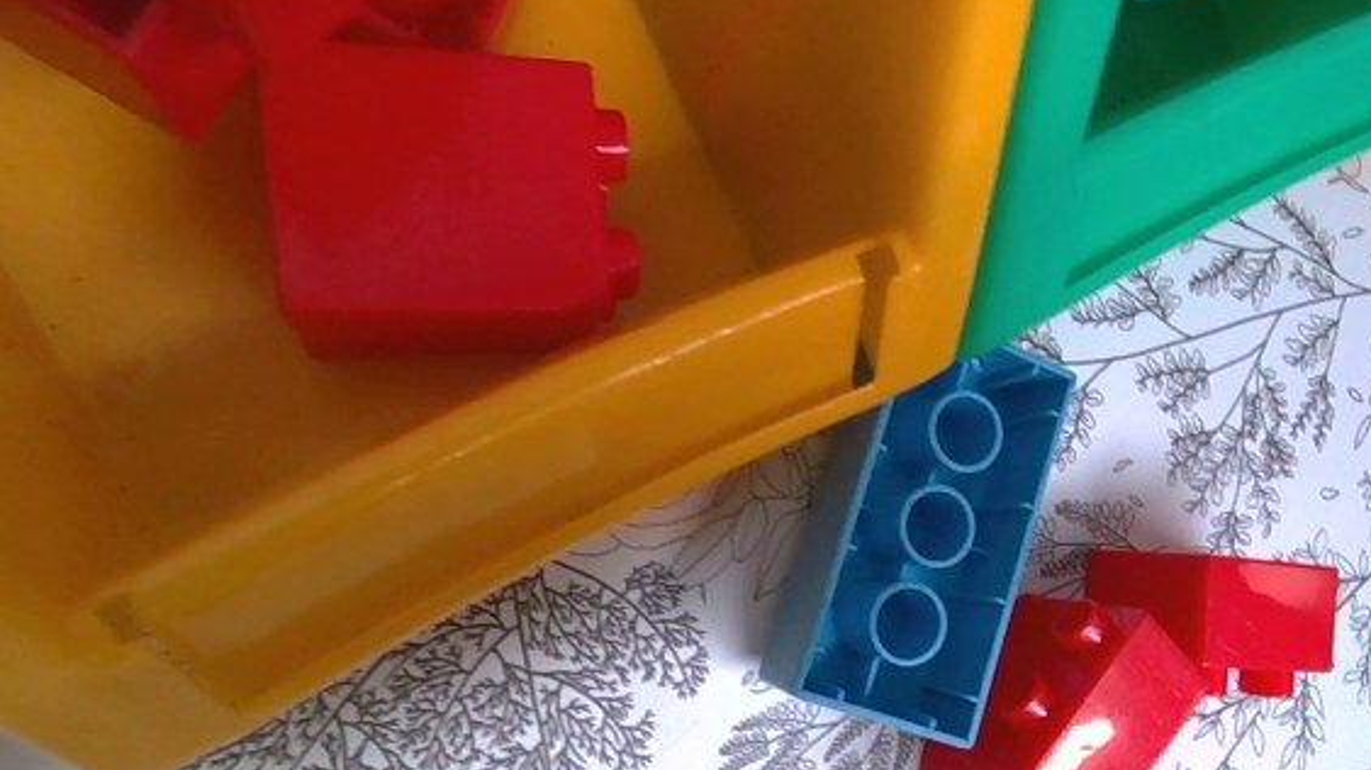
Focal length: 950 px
If a scanner moves across this frame left to right, which of the blue lego at pixel [894, 607] or the block at pixel [441, 179] gets scanned earlier?
the block
If the blue lego at pixel [894, 607] and the block at pixel [441, 179] traded places, would the block at pixel [441, 179] then be on the right or left of the blue lego at pixel [894, 607] in the photo?
right
Sweeping your gaze down the frame from its upper edge, which would you notice first, the blue lego at pixel [894, 607] or the block at pixel [441, 179]?
the block
